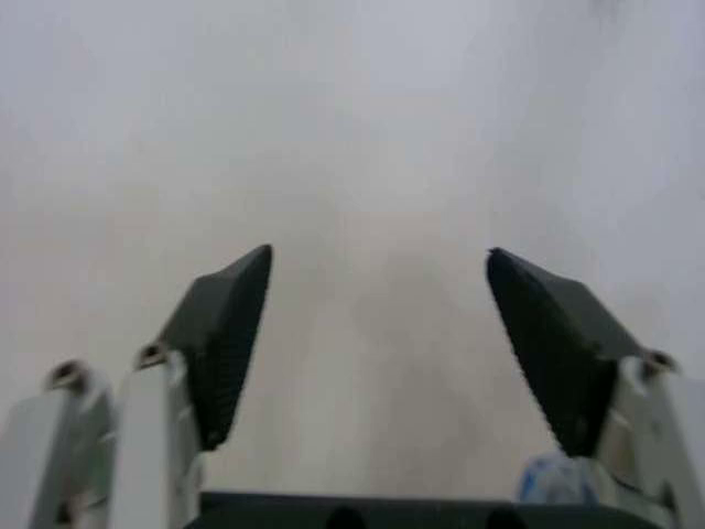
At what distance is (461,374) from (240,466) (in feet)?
1.10

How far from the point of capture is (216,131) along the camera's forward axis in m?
0.36

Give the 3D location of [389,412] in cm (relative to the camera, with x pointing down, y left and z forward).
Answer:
(15.9, -5.5, 52.2)

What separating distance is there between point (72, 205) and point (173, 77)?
149mm

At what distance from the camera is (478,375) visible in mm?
521

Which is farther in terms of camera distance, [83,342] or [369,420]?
[369,420]

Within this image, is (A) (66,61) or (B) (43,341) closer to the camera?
(A) (66,61)

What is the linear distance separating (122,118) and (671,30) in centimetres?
57.5

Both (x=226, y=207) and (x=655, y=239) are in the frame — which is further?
(x=655, y=239)

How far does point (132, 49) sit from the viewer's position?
0.33 m

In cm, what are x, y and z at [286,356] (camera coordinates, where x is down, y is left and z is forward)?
(8.7, 8.3, 46.4)

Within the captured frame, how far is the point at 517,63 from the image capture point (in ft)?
1.24

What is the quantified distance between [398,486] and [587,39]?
52.1 centimetres

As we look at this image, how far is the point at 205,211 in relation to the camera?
1.264 feet

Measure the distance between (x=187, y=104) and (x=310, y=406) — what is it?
0.32 meters

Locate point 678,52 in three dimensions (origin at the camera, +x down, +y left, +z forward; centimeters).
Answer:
(-17.8, -36.2, 39.7)

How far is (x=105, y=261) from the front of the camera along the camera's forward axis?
389mm

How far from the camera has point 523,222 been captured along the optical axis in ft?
1.46

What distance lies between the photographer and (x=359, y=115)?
0.37 meters

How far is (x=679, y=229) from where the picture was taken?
481 mm

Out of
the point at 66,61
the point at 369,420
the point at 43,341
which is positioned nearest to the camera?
the point at 66,61

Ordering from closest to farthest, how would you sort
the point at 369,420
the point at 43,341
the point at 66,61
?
the point at 66,61
the point at 43,341
the point at 369,420

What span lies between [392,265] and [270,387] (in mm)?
203
